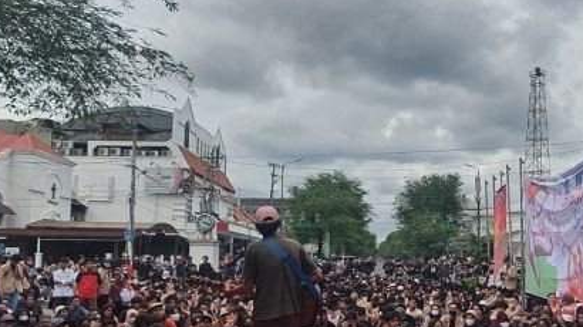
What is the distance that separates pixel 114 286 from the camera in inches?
653

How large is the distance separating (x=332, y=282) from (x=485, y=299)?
231 inches

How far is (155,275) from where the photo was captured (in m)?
24.2

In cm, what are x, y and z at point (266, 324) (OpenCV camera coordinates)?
(-17, 108, 476)

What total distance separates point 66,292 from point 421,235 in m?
45.6

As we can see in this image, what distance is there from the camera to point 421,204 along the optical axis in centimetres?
7438

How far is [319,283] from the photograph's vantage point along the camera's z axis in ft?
16.3

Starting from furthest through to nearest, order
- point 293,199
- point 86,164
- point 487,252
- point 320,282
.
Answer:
point 293,199 → point 86,164 → point 487,252 → point 320,282

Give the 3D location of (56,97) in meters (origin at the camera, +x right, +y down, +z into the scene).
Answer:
(-2.44, -0.68, 7.55)

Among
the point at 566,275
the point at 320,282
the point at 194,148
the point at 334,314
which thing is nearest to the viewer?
the point at 320,282

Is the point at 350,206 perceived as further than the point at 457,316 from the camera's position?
Yes

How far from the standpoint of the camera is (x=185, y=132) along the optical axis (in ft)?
177

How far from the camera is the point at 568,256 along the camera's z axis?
11.8 metres

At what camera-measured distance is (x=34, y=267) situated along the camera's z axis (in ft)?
82.9

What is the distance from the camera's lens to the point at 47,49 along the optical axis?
722cm

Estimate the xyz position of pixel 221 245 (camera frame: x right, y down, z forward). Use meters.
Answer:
(-4.56, 5.31, 46.60)

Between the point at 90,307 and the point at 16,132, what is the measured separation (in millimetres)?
8810

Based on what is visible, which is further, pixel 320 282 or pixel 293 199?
pixel 293 199

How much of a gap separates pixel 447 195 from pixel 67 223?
46184mm

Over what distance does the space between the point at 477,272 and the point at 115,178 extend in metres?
25.5

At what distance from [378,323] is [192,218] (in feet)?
109

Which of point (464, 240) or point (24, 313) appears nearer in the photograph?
point (24, 313)

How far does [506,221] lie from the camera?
20.8 metres
